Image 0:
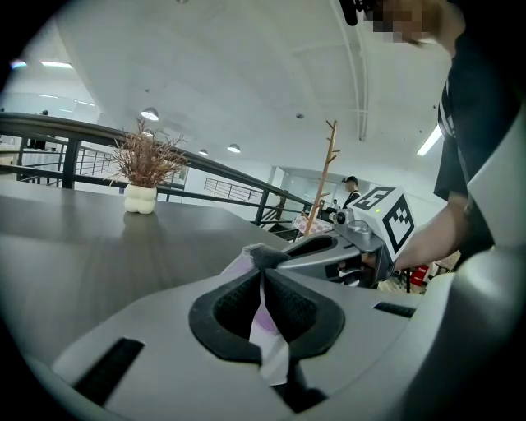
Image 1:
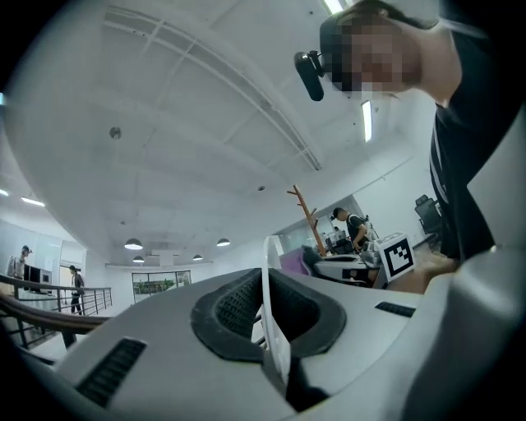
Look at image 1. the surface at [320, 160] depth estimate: 3.50 m
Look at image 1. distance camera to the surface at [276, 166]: 3.55 m
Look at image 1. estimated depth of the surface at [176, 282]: 5.53 m
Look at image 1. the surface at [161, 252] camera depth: 4.70 m
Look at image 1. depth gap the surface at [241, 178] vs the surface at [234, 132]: 1.34 m
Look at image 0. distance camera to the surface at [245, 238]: 0.39 m
